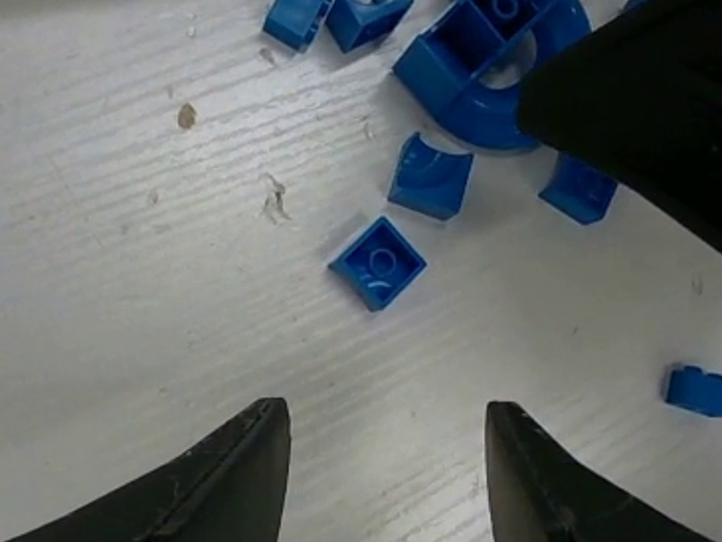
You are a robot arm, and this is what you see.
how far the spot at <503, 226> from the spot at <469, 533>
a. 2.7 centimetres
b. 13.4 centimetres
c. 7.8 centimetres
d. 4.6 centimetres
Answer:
c.
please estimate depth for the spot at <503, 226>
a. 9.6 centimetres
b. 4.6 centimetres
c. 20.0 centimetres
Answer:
c.
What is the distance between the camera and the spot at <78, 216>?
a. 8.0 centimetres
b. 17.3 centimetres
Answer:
b.
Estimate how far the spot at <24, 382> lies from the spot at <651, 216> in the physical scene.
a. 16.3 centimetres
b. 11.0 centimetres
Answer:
a.
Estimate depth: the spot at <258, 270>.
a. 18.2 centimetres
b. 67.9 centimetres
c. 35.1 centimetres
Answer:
a.
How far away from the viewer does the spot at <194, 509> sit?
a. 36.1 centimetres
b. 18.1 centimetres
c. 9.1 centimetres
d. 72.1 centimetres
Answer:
c.
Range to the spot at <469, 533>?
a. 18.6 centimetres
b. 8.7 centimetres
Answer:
a.
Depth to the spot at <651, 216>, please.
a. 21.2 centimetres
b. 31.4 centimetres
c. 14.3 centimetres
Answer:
a.
